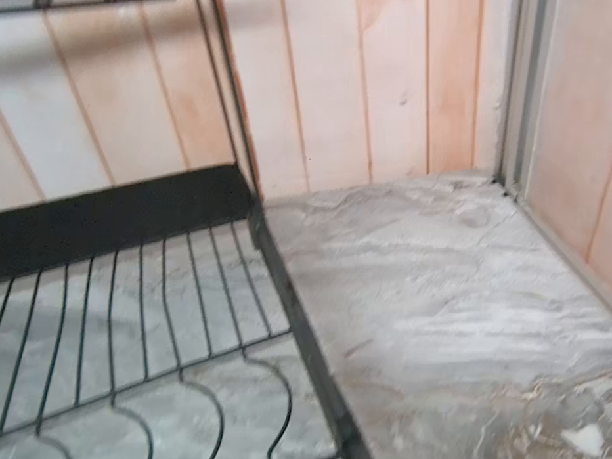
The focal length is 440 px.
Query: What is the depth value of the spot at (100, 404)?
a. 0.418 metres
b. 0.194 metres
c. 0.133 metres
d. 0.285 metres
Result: d
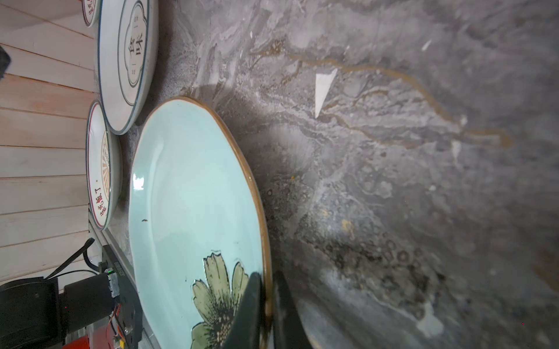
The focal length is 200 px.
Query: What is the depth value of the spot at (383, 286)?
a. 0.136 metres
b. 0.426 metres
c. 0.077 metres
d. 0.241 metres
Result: c
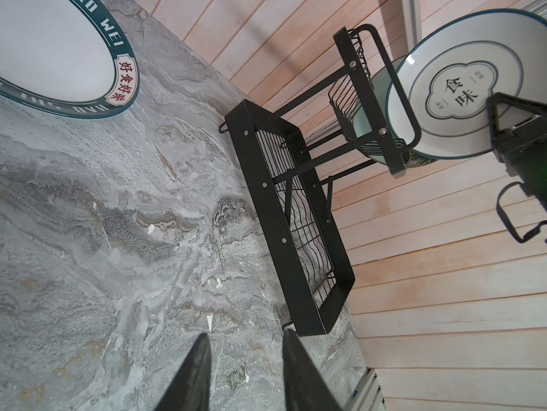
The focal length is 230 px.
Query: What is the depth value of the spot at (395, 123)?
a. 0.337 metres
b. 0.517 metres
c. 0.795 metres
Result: a
